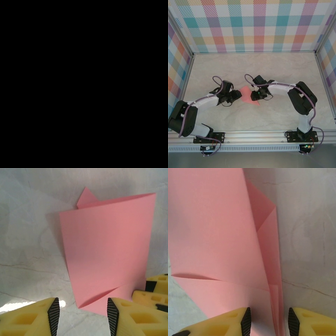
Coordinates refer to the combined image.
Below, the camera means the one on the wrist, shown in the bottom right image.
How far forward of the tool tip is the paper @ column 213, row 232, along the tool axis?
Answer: 31mm
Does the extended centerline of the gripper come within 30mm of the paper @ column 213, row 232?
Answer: no
